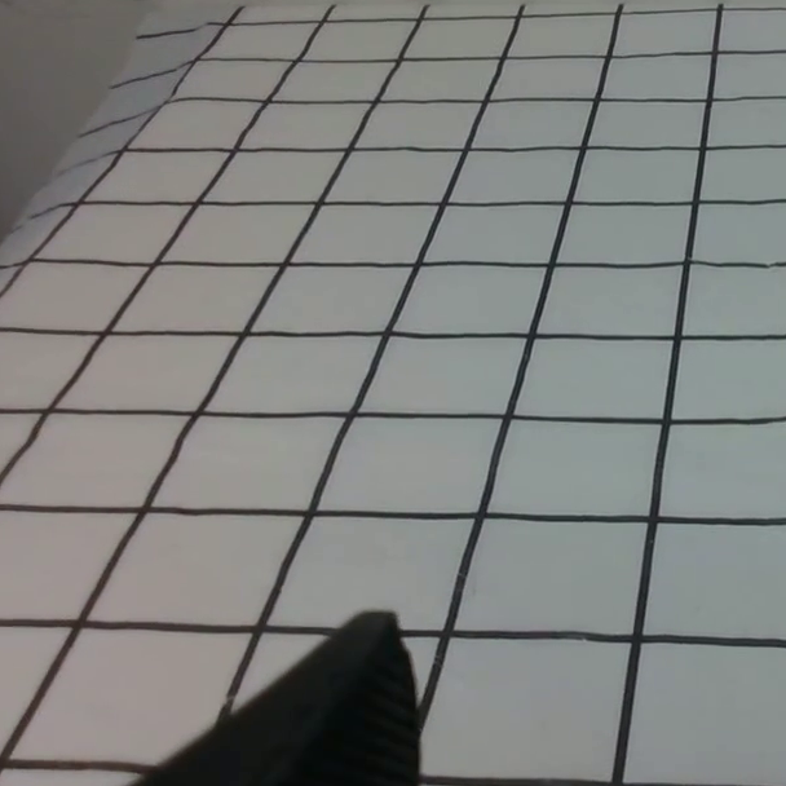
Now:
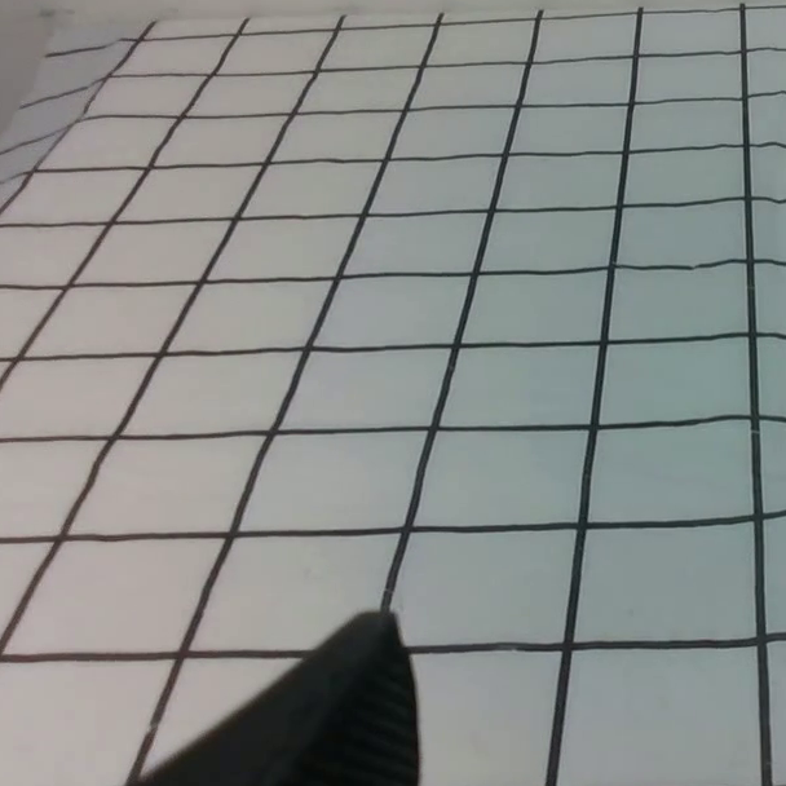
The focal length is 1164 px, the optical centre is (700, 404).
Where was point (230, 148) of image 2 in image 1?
[314, 133]
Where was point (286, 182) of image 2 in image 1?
[368, 169]
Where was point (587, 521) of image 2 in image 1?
[658, 515]
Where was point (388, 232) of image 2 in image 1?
[467, 221]
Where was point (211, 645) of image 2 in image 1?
[287, 621]
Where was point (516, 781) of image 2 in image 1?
[583, 770]
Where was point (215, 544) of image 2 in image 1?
[294, 522]
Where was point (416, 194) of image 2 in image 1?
[495, 184]
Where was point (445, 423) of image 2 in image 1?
[519, 412]
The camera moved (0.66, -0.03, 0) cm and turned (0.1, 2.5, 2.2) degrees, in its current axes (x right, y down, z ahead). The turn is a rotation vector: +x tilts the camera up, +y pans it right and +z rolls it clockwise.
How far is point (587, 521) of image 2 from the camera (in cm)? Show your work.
Same point in image 1: (658, 515)
Lens distortion: small
Corrected for the turn = (658, 515) rotated by (-0.1, -2.5, -2.2) degrees = (611, 520)
Disparity in x = 611 - 587 = 24 px
Pixels from centre = 611 - 700 = -89 px
Depth = (focal length * move right - pixels from centre * move ahead) / disparity = (1164 * 0.66 - (-89) * 0) / 24 = (768.24 - 0) / 24 = 768.24 / 24 = 32.0 cm
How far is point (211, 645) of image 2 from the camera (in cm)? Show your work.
Same point in image 1: (287, 621)
Lens distortion: small
Corrected for the turn = (287, 621) rotated by (-0.1, -2.5, -2.2) degrees = (238, 644)
Disparity in x = 238 - 211 = 27 px
Pixels from centre = 238 - 700 = -462 px
Depth = (focal length * move right - pixels from centre * move ahead) / disparity = (1164 * 0.66 - (-462) * 0) / 27 = (768.24 - 0) / 27 = 768.24 / 27 = 28.5 cm
